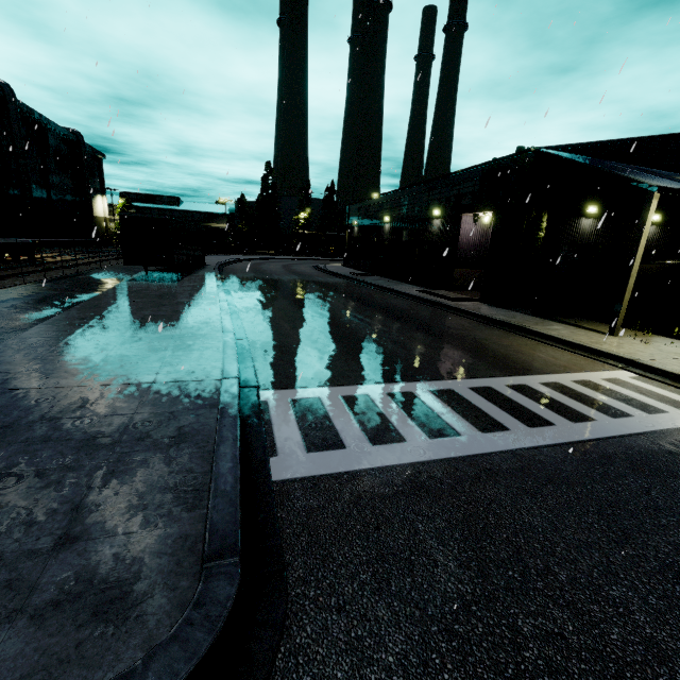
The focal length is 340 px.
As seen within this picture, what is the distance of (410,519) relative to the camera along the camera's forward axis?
400cm

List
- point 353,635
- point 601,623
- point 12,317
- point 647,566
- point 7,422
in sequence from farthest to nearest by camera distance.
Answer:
point 12,317, point 7,422, point 647,566, point 601,623, point 353,635

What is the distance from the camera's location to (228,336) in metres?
9.84

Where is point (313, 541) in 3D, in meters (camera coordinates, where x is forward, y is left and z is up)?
(3.62, 0.28, -2.14)

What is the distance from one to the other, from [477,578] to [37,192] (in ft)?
190

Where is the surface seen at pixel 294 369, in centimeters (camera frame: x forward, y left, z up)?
(844, 112, -73)

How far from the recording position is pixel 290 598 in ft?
9.90

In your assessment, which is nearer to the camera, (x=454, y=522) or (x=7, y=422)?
(x=454, y=522)

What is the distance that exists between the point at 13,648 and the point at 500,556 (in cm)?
413

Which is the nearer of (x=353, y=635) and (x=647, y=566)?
(x=353, y=635)

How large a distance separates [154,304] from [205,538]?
12.6m

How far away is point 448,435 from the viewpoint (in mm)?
5891

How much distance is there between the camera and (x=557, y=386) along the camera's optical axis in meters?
8.49

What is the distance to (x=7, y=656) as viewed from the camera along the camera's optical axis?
2271 millimetres

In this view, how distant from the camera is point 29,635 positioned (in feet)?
7.84

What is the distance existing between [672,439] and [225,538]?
7.80 meters

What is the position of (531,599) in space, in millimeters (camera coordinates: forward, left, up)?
(3150, -1777, -2407)

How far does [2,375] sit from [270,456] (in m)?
5.62

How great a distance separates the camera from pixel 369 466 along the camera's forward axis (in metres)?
4.89

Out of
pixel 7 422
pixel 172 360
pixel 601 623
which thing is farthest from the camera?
pixel 172 360

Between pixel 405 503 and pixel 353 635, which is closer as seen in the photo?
pixel 353 635

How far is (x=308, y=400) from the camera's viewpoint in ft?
22.5

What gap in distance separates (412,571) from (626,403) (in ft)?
24.0
